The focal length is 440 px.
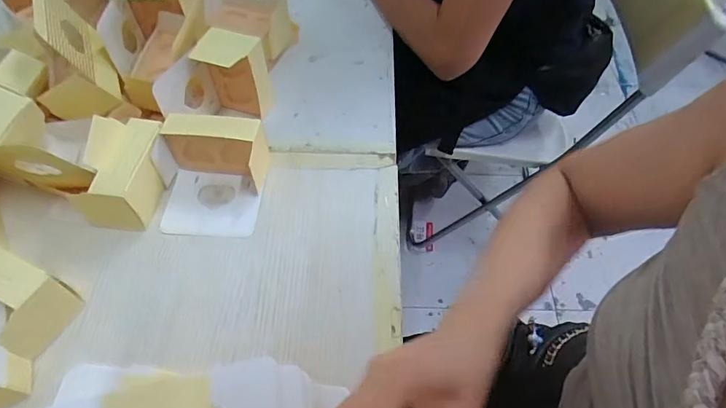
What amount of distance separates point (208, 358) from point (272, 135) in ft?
0.840

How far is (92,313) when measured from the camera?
0.406 metres

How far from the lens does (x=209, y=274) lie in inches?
17.09

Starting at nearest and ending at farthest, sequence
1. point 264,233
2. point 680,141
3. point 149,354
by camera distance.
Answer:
point 680,141 → point 149,354 → point 264,233

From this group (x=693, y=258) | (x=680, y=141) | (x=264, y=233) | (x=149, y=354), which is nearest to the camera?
(x=693, y=258)

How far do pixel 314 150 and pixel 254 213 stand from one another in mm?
107

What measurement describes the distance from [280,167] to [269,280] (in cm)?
13.3

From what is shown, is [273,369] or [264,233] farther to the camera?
[264,233]

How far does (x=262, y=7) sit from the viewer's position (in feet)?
1.902

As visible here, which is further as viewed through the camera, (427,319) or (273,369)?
(427,319)

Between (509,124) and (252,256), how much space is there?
613 mm

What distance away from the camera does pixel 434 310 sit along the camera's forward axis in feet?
3.849

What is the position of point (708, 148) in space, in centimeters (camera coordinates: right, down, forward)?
(19.8, -3.2, 25.0)

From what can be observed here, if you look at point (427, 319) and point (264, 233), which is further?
point (427, 319)

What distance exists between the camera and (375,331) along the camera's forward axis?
1.314ft

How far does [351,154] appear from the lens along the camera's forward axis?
51.4 centimetres

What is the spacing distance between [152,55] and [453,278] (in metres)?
0.947

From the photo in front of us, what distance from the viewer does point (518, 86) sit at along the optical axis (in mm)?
808

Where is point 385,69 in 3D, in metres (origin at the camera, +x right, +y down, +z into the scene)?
(0.031, -0.181, 0.595)

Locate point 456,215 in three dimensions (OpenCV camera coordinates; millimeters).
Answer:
(277, 33, 1307)

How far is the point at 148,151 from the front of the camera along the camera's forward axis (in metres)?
0.446

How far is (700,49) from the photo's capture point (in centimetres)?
65.9

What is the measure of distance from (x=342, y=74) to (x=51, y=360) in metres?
0.438
